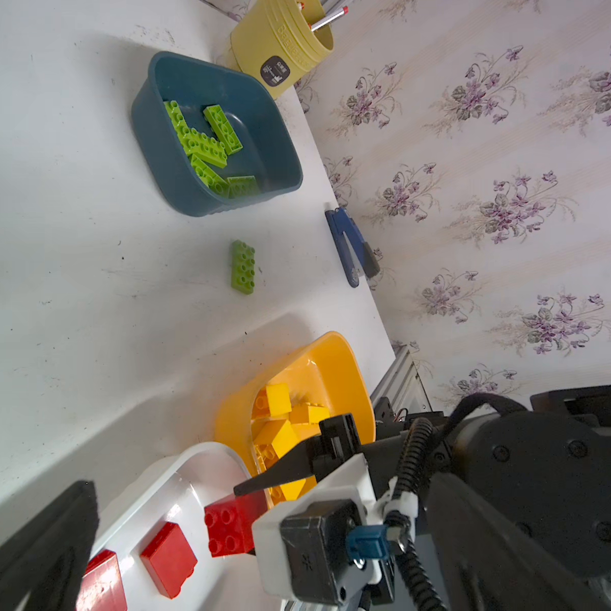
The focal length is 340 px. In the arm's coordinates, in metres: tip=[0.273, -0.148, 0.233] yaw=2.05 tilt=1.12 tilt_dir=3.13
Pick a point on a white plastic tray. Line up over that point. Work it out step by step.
White plastic tray: at (193, 478)
Spot straight below the gripper: (30, 489)
Gap right in the image ≈ 0.127 m
Gap up in the image ≈ 0.006 m
Image right, in the arm's axes = (cos(yaw), sin(yaw)) = (cos(2.05), sin(2.05)) = (-0.461, 0.887)
Image up, in the arm's axes = (-sin(yaw), cos(yaw)) = (-0.887, -0.461)
Move = gap right * image right + gap up * image up = 0.127 * (-0.461, 0.887) + 0.006 * (-0.887, -0.461) = (-0.064, 0.110) m
Target = tip + move = (0.273, -0.148) + (-0.064, 0.110) = (0.209, -0.038) m
Length of the move = sqrt((-0.064)^2 + 0.110^2) = 0.127 m
Lined up before moving (within 0.02 m)? 0.127 >= 0.02, so no
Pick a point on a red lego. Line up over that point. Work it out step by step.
Red lego: at (169, 558)
Spot straight below the gripper: (30, 489)
Gap right in the image ≈ 0.107 m
Gap up in the image ≈ -0.049 m
Image right, in the arm's axes = (cos(yaw), sin(yaw)) = (cos(2.05), sin(2.05)) = (-0.461, 0.887)
Image up, in the arm's axes = (-sin(yaw), cos(yaw)) = (-0.887, -0.461)
Move = gap right * image right + gap up * image up = 0.107 * (-0.461, 0.887) + (-0.049) * (-0.887, -0.461) = (-0.006, 0.117) m
Target = tip + move = (0.273, -0.148) + (-0.006, 0.117) = (0.267, -0.031) m
Length of the move = sqrt((-0.006)^2 + 0.117^2) = 0.117 m
Lined up before moving (within 0.02 m)? 0.117 >= 0.02, so no
